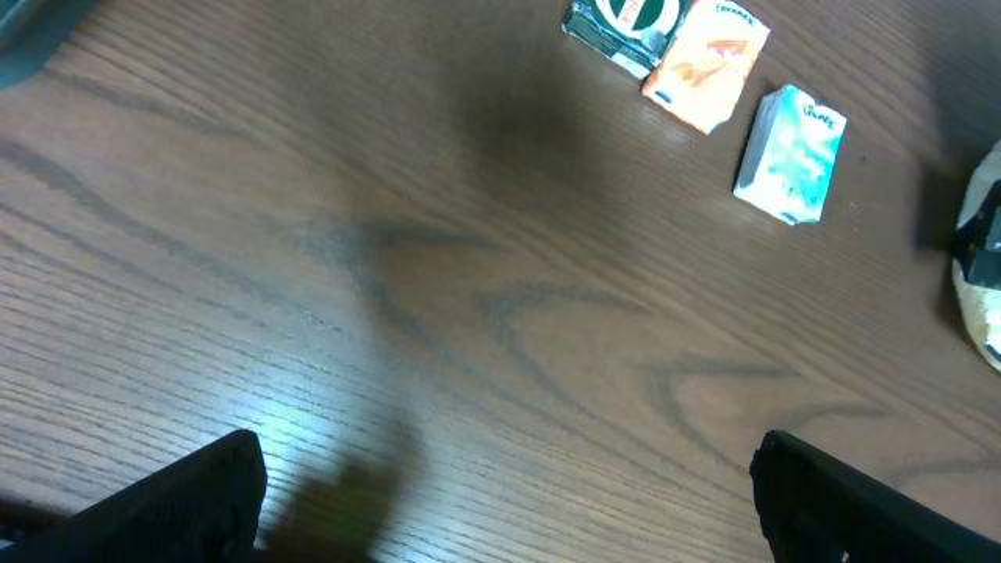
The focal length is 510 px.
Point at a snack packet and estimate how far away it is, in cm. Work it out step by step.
Location: (696, 80)
Endpoints: (674, 41), (744, 83)
Apparent size = √((744 − 674)² + (83 − 41)²) = 82 px
Actual size ≈ 5.1 cm
Distance from the camera = focal length × actual size ÷ apparent size = 510 × 5.1 ÷ 82 = 31.7 cm
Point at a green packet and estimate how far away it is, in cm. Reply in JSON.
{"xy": [627, 28], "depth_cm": 29.0}
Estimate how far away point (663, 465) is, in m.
0.307
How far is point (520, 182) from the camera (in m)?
0.294
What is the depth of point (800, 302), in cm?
34.0
